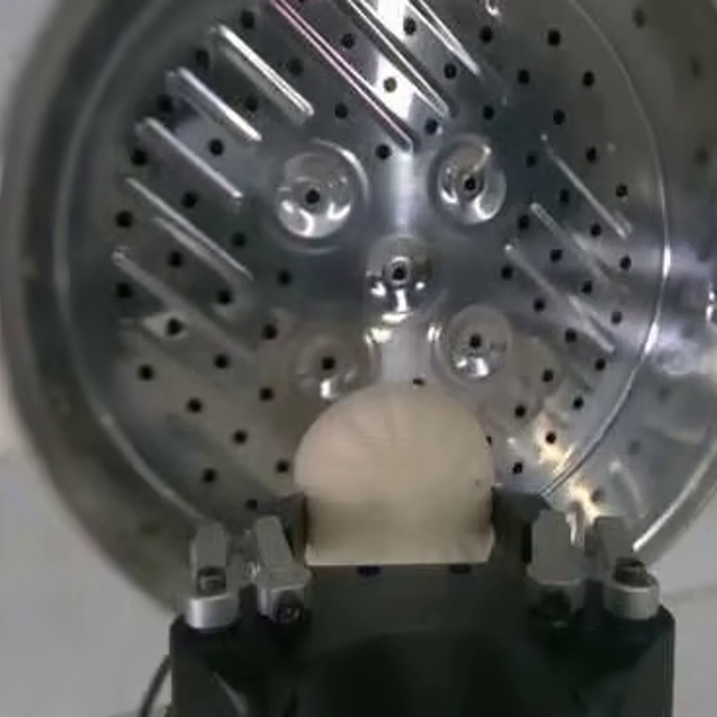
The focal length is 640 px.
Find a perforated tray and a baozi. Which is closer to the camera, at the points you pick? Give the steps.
Perforated tray: pixel (402, 254), depth ≈ 29.0 cm
Baozi: pixel (392, 474), depth ≈ 22.6 cm
Depths: 22.6 < 29.0
Closer to the camera: baozi
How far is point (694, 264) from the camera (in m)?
0.307
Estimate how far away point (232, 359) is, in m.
0.280
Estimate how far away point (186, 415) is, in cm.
27.6
